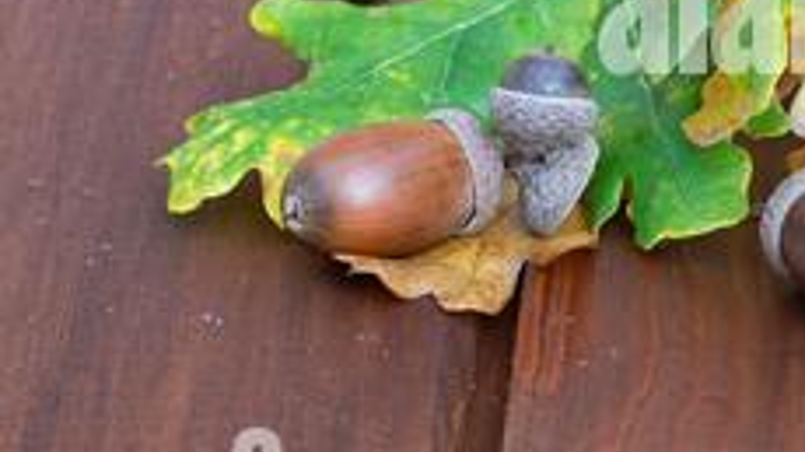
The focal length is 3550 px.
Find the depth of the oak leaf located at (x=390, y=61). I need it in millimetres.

~513 millimetres

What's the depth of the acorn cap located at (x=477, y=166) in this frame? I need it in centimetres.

~49.4 centimetres

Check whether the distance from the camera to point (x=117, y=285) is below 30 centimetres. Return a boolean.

false

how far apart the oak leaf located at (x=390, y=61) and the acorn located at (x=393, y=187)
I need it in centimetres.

~3.3 centimetres

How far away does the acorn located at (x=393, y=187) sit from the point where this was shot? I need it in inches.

~19.1 inches

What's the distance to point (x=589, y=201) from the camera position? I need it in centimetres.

~49.9 centimetres

